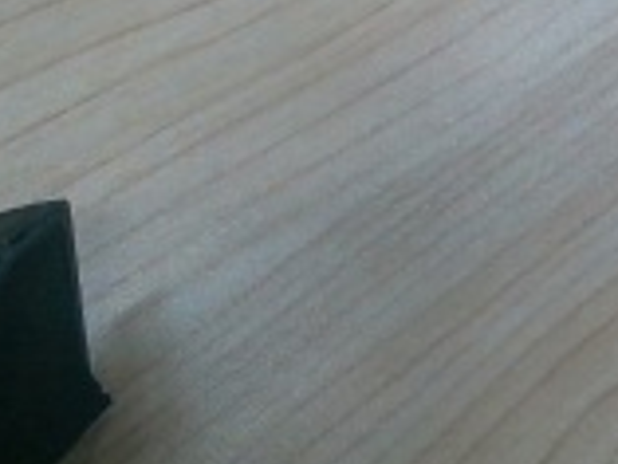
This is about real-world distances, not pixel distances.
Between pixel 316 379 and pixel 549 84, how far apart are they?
49mm

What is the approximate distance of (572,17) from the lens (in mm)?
115

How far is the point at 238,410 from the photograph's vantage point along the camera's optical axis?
0.098 meters

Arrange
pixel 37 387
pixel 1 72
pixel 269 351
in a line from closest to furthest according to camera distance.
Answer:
pixel 37 387 → pixel 269 351 → pixel 1 72

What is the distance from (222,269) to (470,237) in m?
0.030

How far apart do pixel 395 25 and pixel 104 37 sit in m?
0.040

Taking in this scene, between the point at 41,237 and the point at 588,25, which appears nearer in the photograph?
the point at 41,237

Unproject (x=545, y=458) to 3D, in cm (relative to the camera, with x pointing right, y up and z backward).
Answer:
(2.6, -2.5, -9.2)

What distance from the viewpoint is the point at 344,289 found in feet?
0.337

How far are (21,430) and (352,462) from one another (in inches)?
1.37

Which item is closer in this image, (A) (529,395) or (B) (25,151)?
(A) (529,395)

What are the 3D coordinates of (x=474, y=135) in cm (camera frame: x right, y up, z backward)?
(2.2, 1.3, -10.9)

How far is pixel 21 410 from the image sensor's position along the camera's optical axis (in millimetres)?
78

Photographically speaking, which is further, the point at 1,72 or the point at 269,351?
the point at 1,72

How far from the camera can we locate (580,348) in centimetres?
9.6

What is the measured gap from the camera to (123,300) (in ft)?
0.345

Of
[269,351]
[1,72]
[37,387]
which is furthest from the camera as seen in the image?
[1,72]

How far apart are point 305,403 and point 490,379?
0.069ft

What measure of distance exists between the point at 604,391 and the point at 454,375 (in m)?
0.017

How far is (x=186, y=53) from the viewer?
0.390 feet

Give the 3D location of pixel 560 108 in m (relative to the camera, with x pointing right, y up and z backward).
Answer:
(0.033, 0.016, -0.109)

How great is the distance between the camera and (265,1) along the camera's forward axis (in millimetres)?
121

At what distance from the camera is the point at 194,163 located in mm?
112
